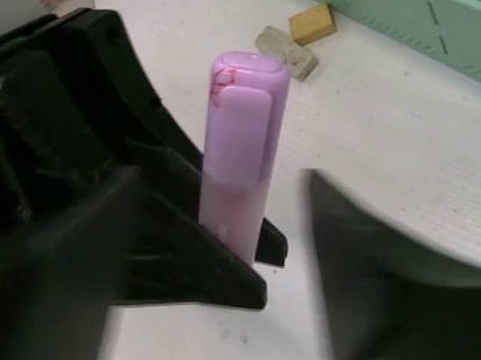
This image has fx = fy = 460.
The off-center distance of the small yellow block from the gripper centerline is 2 inches right.
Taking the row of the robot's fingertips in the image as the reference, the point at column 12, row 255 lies below it.
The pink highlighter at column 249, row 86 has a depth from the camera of 5 inches.
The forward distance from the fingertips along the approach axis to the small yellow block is 8 inches.
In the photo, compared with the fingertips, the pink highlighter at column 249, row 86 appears higher.
